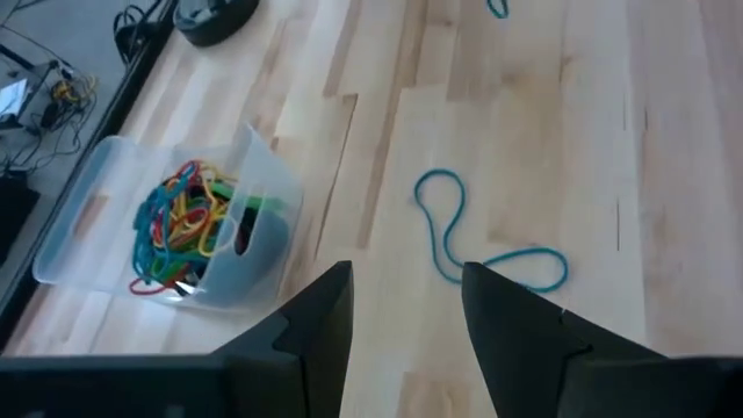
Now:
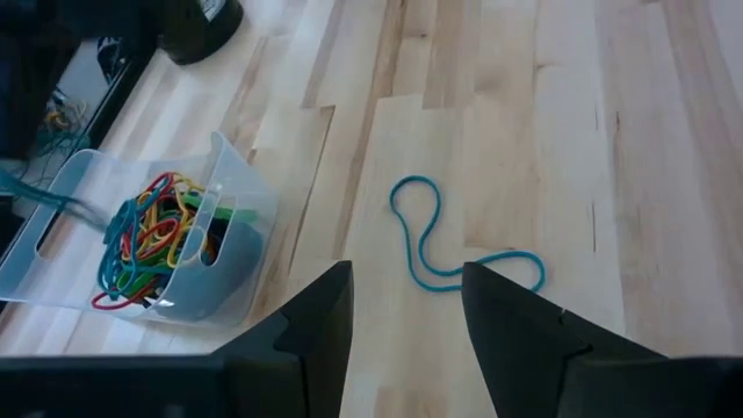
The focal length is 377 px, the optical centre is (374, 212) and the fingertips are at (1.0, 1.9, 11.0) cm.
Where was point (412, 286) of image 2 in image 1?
[436, 277]
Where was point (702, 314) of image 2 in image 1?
[722, 311]
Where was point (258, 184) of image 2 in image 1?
[282, 173]
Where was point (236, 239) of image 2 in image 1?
[264, 228]
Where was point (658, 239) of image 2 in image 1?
[682, 238]
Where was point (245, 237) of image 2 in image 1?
[272, 225]
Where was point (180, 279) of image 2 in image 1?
[214, 267]
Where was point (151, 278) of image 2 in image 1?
[183, 264]
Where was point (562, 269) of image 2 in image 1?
[585, 266]
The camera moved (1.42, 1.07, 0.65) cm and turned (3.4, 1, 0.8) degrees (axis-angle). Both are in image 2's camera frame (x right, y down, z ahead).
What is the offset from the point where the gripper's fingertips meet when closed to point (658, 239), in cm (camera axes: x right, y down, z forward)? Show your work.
In image 1: (682, 238)
Lens distortion: small
With the camera's turn undone = (682, 238) rotated by (-3.4, -1, -0.8) degrees = (673, 256)
Shift in y = 256 - 239 = 17 px
Pixels from centre = 256 - 212 = 44 px
Depth = (focal length * move down - pixels from centre * move ahead) / shift = (377 * 1.07 - 44 * 0.65) / 17 = (403.39 - 28.6) / 17 = 374.79 / 17 = 22.0 cm
Right of the camera ≈ 16.8 cm
Down from the camera ≈ 1.6 cm
Offset = (right, down, depth) - fingertips = (16.8, 1.6, 22.0) - (1.0, 1.9, 11.0) = (15.8, -0.3, 11.0) cm
Is that point where the fingertips would close? no
